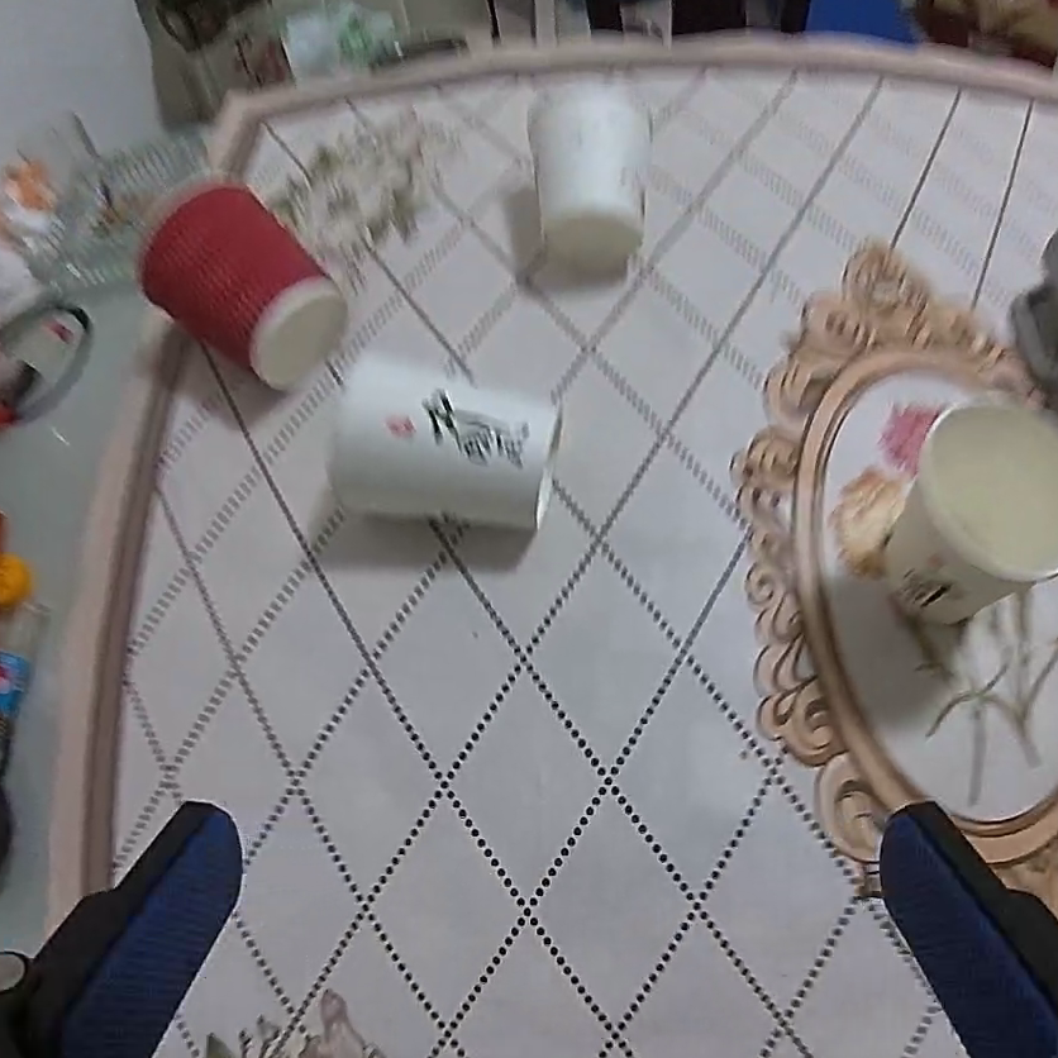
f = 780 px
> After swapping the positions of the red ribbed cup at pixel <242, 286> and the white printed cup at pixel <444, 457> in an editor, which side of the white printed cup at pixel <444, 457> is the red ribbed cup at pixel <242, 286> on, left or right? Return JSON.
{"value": "right"}
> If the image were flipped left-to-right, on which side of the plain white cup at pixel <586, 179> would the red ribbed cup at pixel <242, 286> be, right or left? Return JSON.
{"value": "right"}
